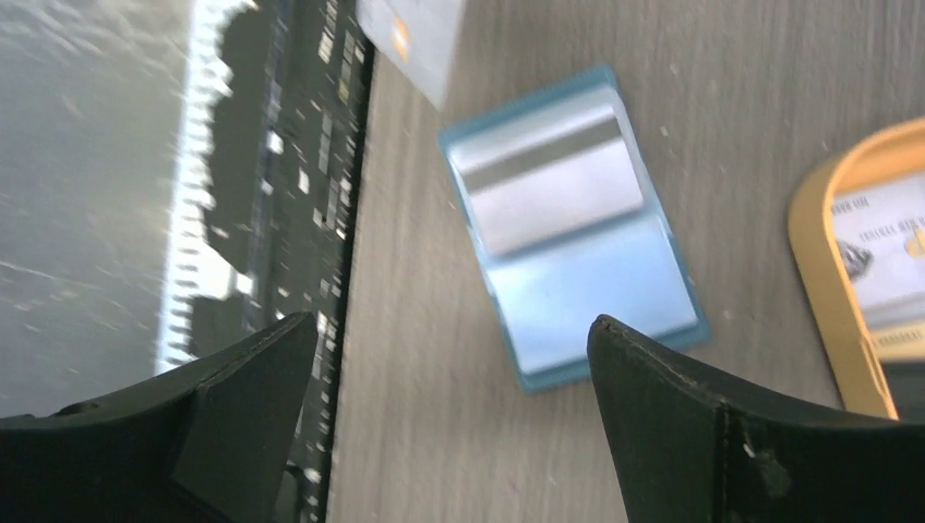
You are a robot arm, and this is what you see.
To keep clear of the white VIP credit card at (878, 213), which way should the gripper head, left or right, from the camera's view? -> left
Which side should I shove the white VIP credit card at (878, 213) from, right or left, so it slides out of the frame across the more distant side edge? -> right
